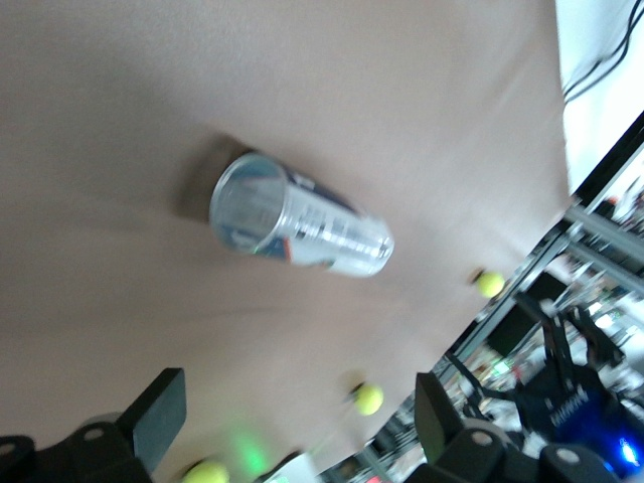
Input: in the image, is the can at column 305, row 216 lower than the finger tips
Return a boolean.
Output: False.
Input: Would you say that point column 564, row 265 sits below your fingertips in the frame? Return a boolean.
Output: False.
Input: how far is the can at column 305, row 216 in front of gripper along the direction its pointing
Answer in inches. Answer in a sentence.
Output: In the pointing direction, the distance still to close between the jaws and the can at column 305, row 216 is 5.6 in.
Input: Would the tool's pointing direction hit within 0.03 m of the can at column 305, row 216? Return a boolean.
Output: False
